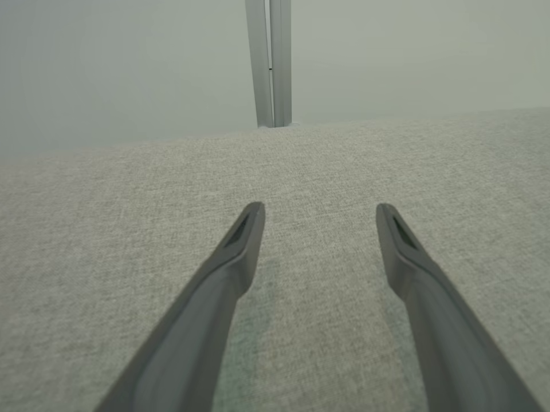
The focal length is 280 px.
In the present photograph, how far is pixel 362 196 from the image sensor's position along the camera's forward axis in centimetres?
15.2

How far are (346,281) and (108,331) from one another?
0.283 ft

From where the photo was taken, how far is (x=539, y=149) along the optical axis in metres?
0.19

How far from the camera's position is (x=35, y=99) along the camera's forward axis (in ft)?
1.56

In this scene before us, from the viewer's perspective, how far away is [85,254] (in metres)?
0.13

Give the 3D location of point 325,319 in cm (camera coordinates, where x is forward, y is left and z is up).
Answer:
(9.8, -1.8, -4.0)

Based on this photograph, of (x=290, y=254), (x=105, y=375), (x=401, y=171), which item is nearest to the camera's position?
(x=105, y=375)

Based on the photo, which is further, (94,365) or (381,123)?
(381,123)

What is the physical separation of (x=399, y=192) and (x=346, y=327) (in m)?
0.09

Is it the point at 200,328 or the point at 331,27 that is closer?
the point at 200,328

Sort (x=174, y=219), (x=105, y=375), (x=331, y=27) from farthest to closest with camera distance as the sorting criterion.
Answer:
(x=331, y=27) > (x=174, y=219) > (x=105, y=375)

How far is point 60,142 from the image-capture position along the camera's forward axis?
0.52 metres

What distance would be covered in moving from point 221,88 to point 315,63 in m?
0.19

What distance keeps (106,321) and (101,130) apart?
1.701 feet

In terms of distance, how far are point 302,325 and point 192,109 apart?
521mm

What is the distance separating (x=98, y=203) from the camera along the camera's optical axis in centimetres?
16.2

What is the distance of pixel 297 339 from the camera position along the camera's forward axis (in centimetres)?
9.4

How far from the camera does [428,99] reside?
626mm

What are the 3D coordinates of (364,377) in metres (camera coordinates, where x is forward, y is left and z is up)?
(0.083, -0.027, -0.052)

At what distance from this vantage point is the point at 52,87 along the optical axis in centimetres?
47.2

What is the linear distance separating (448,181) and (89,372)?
0.19 meters

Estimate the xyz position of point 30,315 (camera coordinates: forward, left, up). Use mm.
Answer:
(109, 88, -40)

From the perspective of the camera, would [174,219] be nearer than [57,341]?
No
